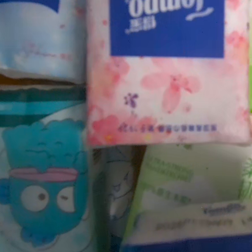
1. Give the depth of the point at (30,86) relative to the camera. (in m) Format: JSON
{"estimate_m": 0.116}
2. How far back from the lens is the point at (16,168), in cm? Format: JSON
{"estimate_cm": 11.5}
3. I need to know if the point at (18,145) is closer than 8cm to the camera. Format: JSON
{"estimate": false}
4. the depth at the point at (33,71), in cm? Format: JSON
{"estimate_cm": 11.3}
